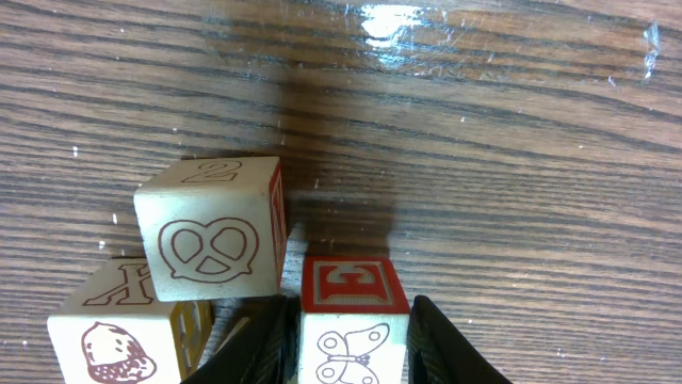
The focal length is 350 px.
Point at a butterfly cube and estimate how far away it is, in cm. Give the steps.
Location: (354, 325)
Opposite edges: (301, 317), (407, 323)
Span in the image = √((407 − 301)² + (323 − 317)²) = 106 px
Physical span ≈ 2.7 cm
Depth = focal length × physical span ÷ span in the image = 350 × 2.7 ÷ 106 = 8.9 cm
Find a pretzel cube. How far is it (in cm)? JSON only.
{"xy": [210, 243], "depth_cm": 8.1}
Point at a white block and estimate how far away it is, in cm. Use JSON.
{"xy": [229, 276], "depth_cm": 8.4}
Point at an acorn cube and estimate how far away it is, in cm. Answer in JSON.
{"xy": [115, 344], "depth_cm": 8.9}
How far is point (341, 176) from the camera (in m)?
0.11
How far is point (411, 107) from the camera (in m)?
0.10
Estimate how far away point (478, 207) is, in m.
0.12
